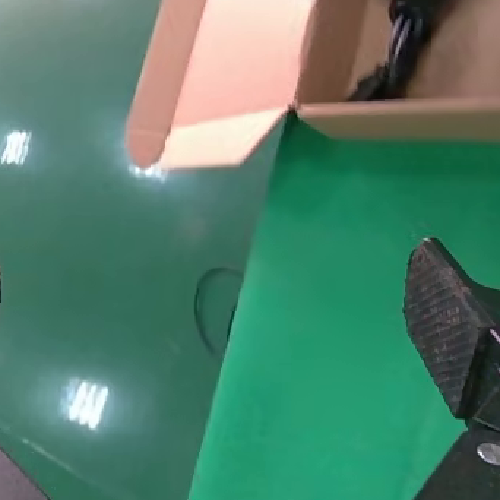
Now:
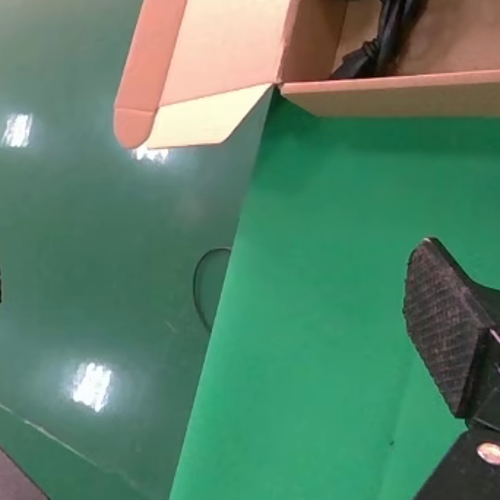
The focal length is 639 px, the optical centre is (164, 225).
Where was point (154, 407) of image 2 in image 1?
[154, 427]
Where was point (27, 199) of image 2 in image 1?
[27, 216]
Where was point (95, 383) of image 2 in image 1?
[96, 402]
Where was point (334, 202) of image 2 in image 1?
[349, 225]
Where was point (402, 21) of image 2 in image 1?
[413, 45]
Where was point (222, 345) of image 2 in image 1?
[236, 367]
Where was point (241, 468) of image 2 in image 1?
[256, 492]
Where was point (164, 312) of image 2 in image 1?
[165, 330]
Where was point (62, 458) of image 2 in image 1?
[60, 478]
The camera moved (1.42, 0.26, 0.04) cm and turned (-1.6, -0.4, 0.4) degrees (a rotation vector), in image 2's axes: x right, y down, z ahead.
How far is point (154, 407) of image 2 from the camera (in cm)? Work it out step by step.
In image 1: (154, 427)
Lens distortion: small
Corrected for the turn = (154, 427) rotated by (1.6, 0.4, -0.4) degrees = (160, 408)
Shift in x = 160 − 154 = 6 px, too small to triangulate
Estimated depth ≈ 141.4 cm
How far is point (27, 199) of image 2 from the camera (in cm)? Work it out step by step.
In image 1: (27, 216)
Lens distortion: small
Corrected for the turn = (27, 216) rotated by (1.6, 0.4, -0.4) degrees = (31, 199)
Shift in x = 31 − 27 = 4 px, too small to triangulate
Estimated depth ≈ 191.2 cm
